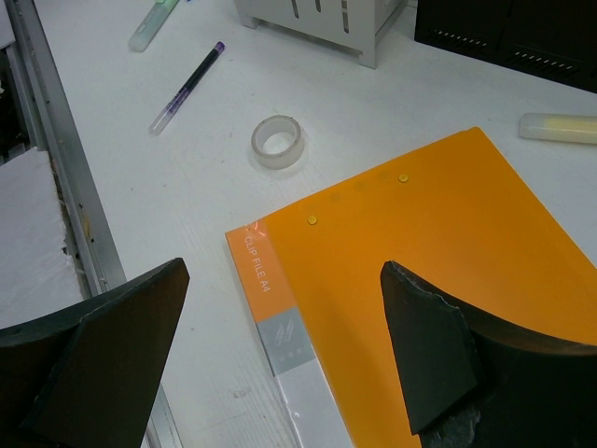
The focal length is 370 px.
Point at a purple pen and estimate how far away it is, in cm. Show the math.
Location: (188, 87)
Endpoints: (151, 134), (222, 43)
Size in the image = √((222 - 151)² + (134 - 43)²) = 115 px
True size ≈ 14.2 cm
Depth = focal length · true size / size in the image = 370 · 14.2 / 115 = 45.7 cm
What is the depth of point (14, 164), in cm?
43.3
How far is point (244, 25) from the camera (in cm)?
45.1
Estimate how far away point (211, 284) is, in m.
0.32
